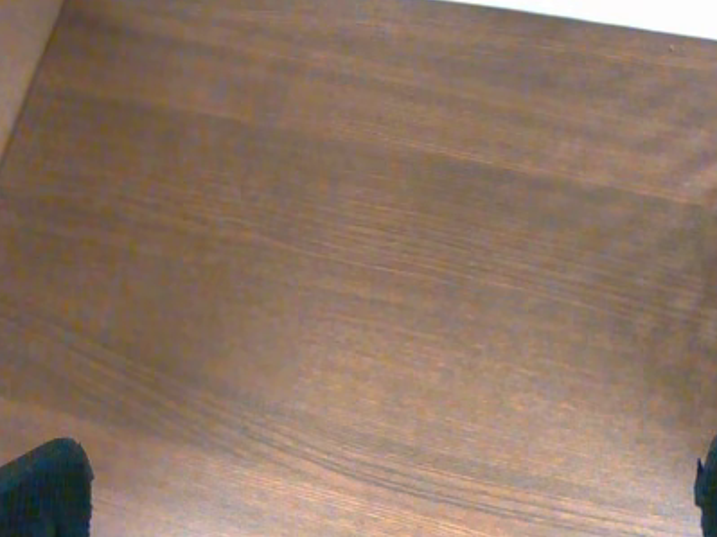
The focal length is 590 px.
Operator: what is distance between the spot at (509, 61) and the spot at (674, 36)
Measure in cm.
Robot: 14.3 cm
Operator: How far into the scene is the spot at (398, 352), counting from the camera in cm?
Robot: 46.1 cm
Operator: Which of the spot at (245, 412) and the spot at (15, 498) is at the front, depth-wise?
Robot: The spot at (15, 498)
